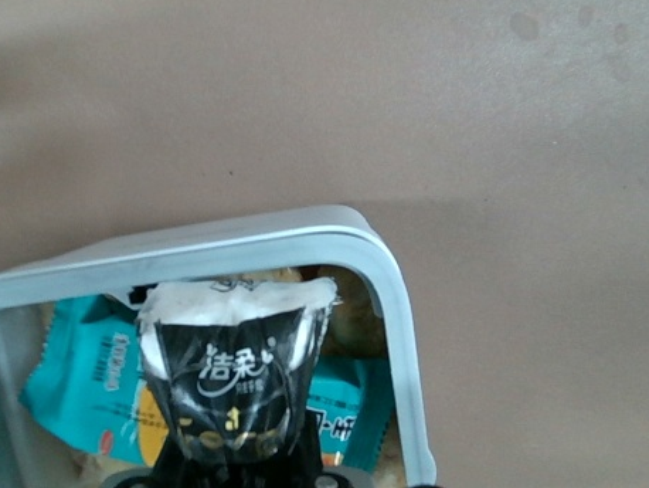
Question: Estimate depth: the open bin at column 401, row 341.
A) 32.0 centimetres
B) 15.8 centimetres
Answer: B) 15.8 centimetres

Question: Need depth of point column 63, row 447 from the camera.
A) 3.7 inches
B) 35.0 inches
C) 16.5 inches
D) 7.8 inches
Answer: D) 7.8 inches

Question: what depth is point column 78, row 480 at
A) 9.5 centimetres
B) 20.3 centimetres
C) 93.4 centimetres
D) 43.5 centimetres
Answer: B) 20.3 centimetres

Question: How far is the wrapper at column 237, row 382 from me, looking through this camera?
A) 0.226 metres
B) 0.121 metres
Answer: B) 0.121 metres

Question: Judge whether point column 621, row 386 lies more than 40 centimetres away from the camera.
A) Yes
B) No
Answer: B) No

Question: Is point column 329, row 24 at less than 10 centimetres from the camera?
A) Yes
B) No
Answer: B) No

